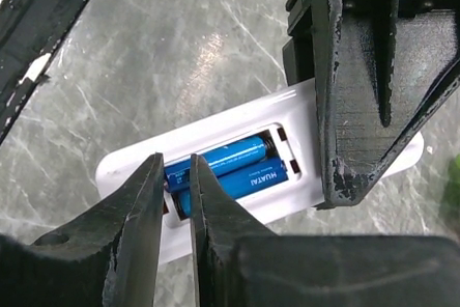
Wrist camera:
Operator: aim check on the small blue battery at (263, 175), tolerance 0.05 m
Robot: yes
